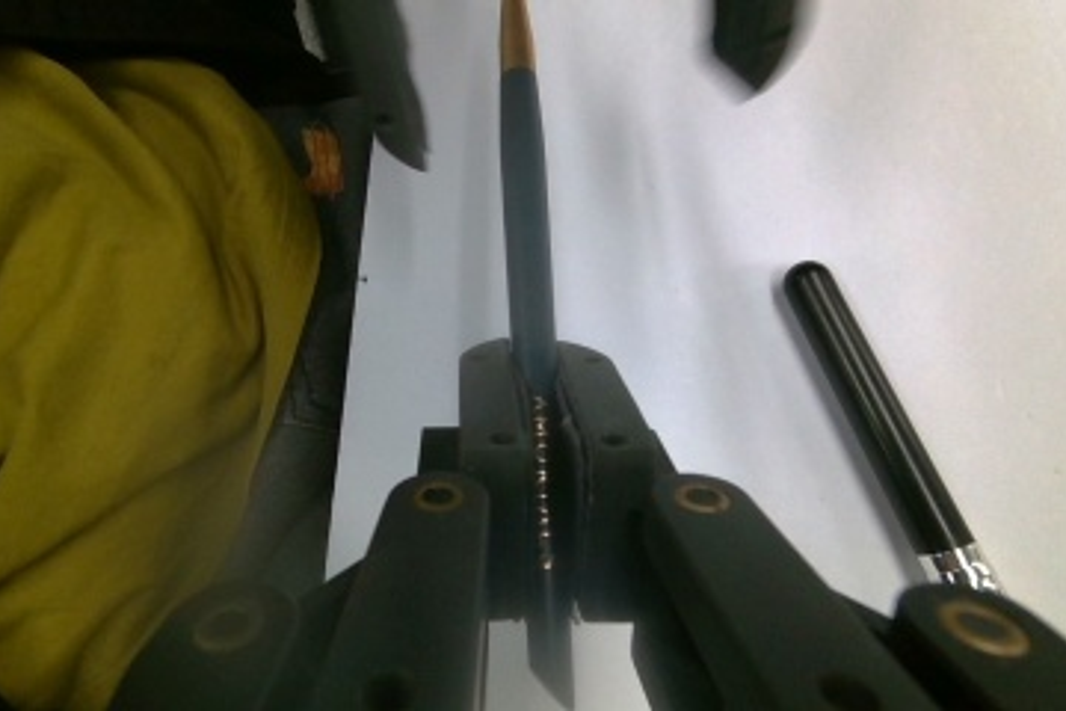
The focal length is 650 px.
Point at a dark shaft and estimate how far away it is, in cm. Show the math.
Pixel: (934, 525)
Endpoints: (795, 266), (948, 550)
Apparent size = √((948 − 795)² + (550 − 266)²) = 323 px
Real size ≈ 7.4 cm
Depth = focal length × real size ÷ apparent size = 650 × 7.4 ÷ 323 = 14.9 cm
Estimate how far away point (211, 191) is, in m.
0.295
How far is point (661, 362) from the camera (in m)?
0.175
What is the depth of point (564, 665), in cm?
8.5
